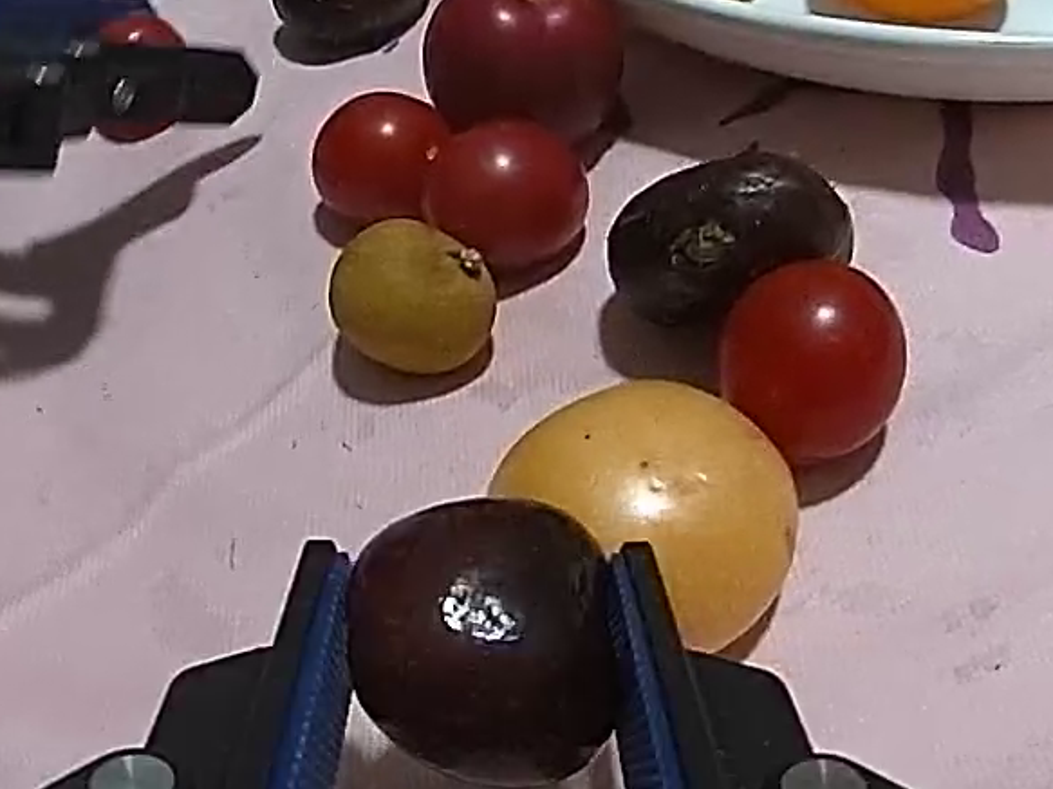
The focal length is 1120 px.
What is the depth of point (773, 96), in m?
0.233
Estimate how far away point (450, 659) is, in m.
0.102
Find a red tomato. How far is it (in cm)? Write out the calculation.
Location: (811, 347)
Edge pixels: (746, 290), (885, 421)
Size in the image = √((885 - 746)² + (421 - 290)²) = 191 px
Actual size ≈ 2.9 cm
Depth = focal length × actual size / size in the image = 1120 × 2.9 / 191 = 17.0 cm
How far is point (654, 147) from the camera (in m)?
0.233
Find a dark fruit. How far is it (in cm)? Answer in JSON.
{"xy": [479, 649], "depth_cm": 10.3}
